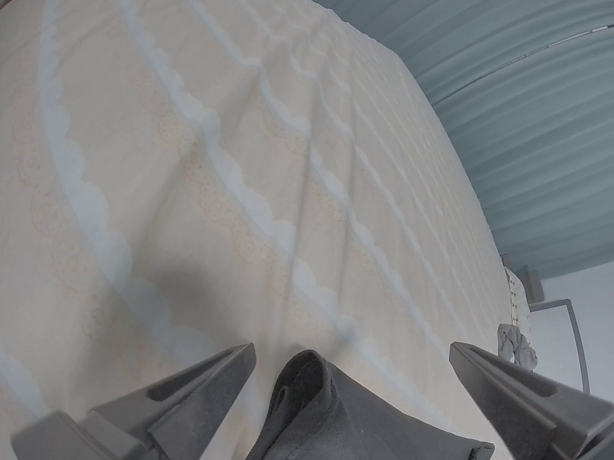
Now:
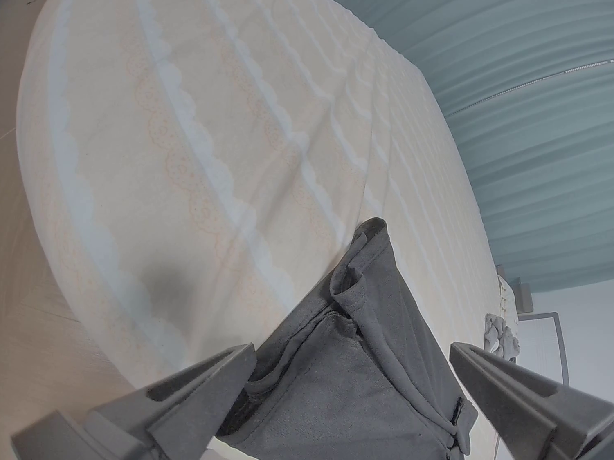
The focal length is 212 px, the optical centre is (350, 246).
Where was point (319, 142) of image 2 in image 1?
[173, 225]
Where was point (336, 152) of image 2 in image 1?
[220, 227]
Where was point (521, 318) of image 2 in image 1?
[532, 309]
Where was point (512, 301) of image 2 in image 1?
[523, 294]
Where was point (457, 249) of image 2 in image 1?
[462, 273]
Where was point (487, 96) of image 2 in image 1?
[476, 75]
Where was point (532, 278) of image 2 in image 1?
[540, 264]
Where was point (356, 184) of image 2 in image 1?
[270, 279]
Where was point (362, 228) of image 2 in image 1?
[287, 366]
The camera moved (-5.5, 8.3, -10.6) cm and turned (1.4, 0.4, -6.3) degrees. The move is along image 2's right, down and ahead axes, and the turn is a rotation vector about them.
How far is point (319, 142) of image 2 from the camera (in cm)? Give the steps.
Match in image 1: (173, 225)
Lens distortion: too large to triangulate
Depth ≈ 19.1 cm
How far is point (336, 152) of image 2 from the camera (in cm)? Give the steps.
Match in image 1: (220, 227)
Lens distortion: too large to triangulate
Depth ≈ 21.0 cm
